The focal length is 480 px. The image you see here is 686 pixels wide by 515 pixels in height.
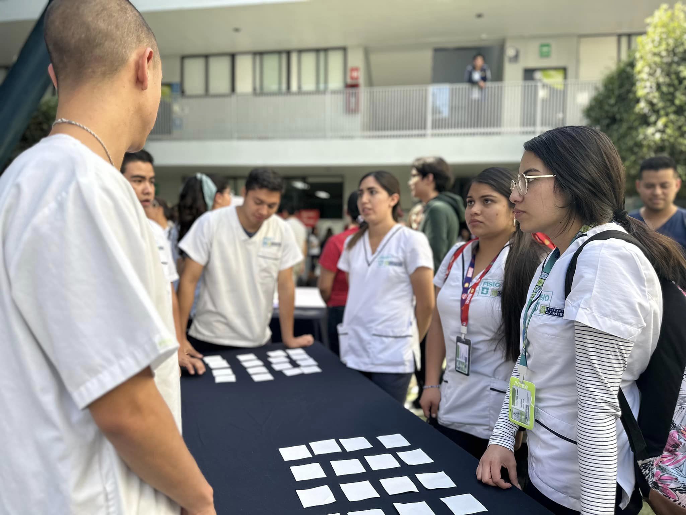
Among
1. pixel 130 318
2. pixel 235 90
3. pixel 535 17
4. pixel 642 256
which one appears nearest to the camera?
pixel 130 318

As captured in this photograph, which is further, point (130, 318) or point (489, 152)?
point (489, 152)

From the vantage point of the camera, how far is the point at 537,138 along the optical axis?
133 centimetres

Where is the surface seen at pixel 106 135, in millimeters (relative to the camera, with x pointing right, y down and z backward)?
(-400, -206, -809)

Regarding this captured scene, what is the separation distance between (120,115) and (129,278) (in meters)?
0.33

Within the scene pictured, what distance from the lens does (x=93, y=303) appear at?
67cm

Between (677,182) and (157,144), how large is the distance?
1084 cm

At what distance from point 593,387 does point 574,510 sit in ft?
1.18

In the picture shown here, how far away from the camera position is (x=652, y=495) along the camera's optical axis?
4.40ft

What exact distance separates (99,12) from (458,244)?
1677mm

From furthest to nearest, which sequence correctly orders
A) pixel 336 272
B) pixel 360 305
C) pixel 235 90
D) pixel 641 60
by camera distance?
pixel 235 90 → pixel 641 60 → pixel 336 272 → pixel 360 305

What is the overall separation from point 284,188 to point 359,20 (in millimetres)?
8765

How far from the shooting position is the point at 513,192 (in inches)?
54.1

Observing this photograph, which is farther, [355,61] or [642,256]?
[355,61]

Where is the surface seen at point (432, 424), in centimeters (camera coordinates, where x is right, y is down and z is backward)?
(39, 72, -206)

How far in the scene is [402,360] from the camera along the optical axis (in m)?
2.61

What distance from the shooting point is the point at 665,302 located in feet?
3.73

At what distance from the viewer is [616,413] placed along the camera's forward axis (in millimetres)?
1119

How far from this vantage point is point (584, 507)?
1100 millimetres

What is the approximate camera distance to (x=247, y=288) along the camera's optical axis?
2.93m

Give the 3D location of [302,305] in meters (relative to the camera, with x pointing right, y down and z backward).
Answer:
(-0.39, 0.46, -4.54)

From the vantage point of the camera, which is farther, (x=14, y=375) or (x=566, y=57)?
(x=566, y=57)

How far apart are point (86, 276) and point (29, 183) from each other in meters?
0.17
